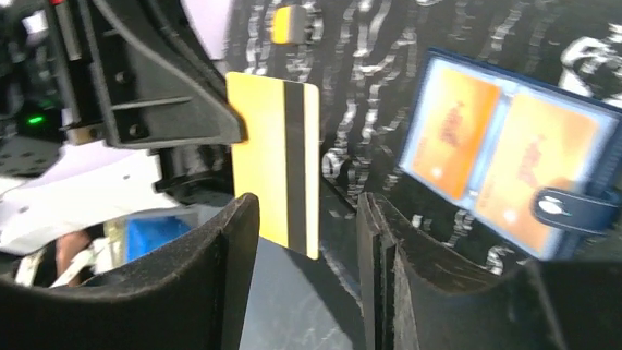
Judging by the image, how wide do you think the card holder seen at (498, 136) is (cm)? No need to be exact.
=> About 10 cm.
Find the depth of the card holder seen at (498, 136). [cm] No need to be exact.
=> About 28 cm.
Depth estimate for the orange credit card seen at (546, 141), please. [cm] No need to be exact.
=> About 25 cm.
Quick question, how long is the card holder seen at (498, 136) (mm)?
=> About 152 mm.
